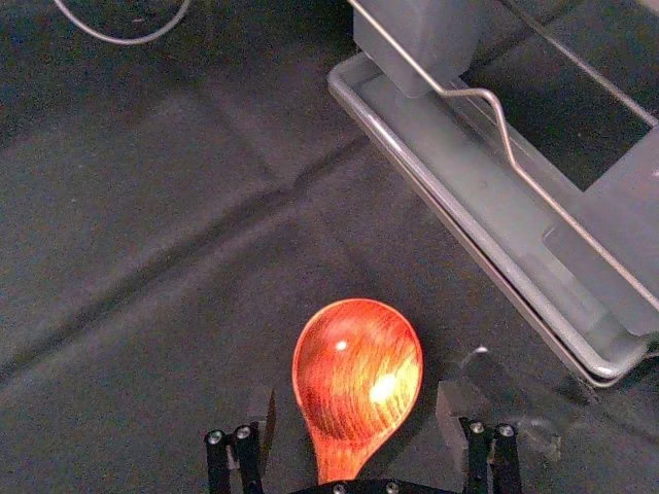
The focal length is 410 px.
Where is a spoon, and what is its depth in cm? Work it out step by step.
Location: (357, 360)
Endpoints: (339, 302), (378, 448)
Size in pixels = sqrt((378 - 339)**2 + (448 - 302)**2) = 151 px
Real size ~ 7.0 cm
Depth = focal length * real size / size in pixels = 410 * 7.0 / 151 = 19.0 cm
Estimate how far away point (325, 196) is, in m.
0.251
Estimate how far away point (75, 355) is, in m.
0.220
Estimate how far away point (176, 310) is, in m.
0.228
